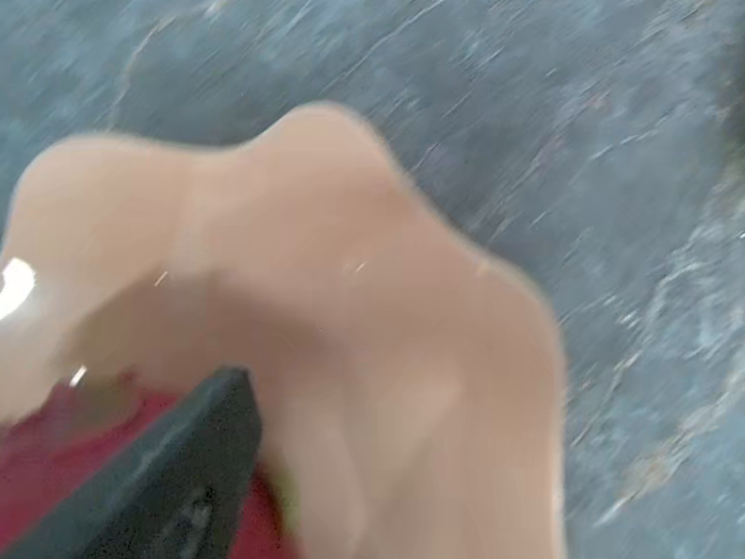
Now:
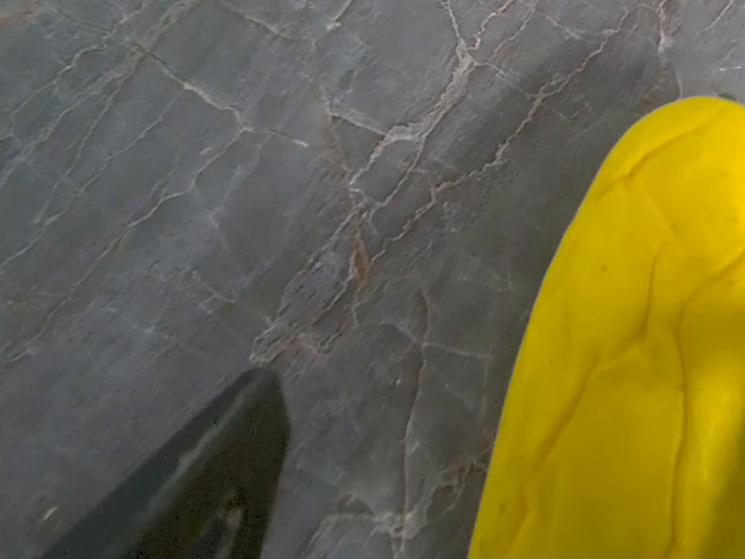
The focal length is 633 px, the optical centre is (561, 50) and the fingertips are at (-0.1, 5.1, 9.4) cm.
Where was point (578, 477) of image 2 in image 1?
out of view
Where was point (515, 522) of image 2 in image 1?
out of view
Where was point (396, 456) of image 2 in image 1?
[718, 85]
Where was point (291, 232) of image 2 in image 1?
out of view
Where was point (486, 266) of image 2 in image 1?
out of view
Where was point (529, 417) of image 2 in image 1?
out of view
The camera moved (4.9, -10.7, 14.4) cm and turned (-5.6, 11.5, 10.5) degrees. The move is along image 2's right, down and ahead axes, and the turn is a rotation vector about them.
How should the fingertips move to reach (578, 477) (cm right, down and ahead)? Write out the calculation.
Same point in image 1: out of view, so can't triangulate
Depth ≈ 10.3 cm
Right of the camera ≈ 0.3 cm
Down from the camera ≈ 6.5 cm
From the fingertips = (right, down, depth) - fingertips = (0.3, 6.5, 10.3) - (-0.1, 5.1, 9.4) = (0.4, 1.4, 0.9) cm
Between the fingers? maybe
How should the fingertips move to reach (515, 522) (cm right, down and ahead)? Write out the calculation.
Same point in image 1: out of view, so can't triangulate
Depth ≈ 10.5 cm
Right of the camera ≈ -0.8 cm
Down from the camera ≈ 7.3 cm
From the fingertips = (right, down, depth) - fingertips = (-0.8, 7.3, 10.5) - (-0.1, 5.1, 9.4) = (-0.7, 2.2, 1.1) cm
Between the fingers? no
